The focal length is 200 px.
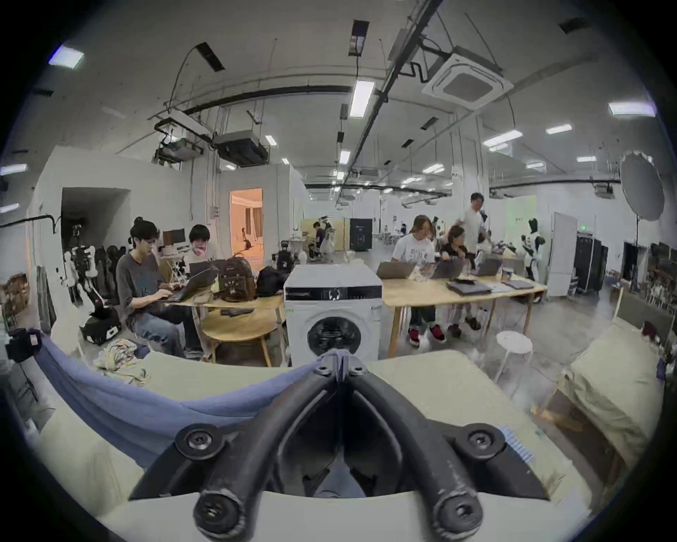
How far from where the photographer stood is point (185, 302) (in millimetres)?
1092

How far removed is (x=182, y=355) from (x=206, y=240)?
1047mm

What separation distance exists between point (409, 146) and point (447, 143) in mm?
2371

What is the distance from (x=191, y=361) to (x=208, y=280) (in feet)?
2.21

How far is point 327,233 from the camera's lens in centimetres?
591.4

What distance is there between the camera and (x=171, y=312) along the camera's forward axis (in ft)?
4.13

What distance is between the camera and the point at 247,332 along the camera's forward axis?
1.37 metres

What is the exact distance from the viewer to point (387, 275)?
155.4cm

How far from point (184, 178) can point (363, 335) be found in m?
6.42

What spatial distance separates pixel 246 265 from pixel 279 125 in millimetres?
6997

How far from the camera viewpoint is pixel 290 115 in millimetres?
5295

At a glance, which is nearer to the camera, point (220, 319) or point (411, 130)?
point (220, 319)

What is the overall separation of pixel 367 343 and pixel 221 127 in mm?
6483

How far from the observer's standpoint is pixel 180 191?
13.927 ft

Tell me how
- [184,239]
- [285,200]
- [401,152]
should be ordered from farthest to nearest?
[401,152] > [285,200] > [184,239]

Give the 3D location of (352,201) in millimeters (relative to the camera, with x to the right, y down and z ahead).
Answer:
(564, -2762, 7656)

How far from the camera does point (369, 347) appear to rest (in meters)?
1.26

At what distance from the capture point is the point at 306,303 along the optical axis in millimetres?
1147

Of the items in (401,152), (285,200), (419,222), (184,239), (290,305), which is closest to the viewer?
(290,305)

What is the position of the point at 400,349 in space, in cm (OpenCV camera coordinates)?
(61.3, 78.0, 184.6)

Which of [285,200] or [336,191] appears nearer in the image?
[285,200]

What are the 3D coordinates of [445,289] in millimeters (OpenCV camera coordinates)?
(785, 137, 1343)

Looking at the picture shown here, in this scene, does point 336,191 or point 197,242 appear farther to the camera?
point 336,191
